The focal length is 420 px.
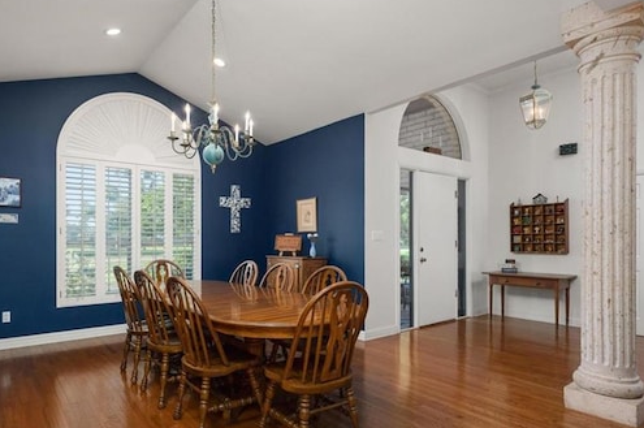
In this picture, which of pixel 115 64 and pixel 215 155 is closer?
pixel 215 155

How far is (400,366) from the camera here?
382 centimetres

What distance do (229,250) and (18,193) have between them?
264 centimetres

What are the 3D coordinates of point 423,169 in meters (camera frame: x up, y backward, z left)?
(0.56, -5.64, -1.30)

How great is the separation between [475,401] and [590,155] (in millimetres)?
1854

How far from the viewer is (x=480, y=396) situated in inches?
124

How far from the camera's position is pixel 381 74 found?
423 cm

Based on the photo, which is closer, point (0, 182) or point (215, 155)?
point (215, 155)

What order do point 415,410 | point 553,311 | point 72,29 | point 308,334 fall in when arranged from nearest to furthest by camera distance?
point 308,334, point 415,410, point 72,29, point 553,311

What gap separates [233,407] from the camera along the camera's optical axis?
2.48 metres

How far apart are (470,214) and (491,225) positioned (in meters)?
0.53

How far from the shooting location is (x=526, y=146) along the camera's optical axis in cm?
626

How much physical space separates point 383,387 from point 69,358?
301 centimetres

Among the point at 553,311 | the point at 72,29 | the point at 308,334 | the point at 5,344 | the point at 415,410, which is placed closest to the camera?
the point at 308,334

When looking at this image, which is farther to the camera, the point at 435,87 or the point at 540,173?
the point at 540,173

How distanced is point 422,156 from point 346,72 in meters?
1.83

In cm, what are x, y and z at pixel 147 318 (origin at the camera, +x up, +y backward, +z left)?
(-75, -291, 126)

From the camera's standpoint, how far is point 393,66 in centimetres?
408

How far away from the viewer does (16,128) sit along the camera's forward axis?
4.34 m

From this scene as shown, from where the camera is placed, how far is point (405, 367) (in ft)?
12.4

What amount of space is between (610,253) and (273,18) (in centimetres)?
310

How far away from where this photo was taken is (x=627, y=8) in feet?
9.13

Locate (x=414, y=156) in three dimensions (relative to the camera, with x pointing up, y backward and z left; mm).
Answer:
(715, -5525, -1154)
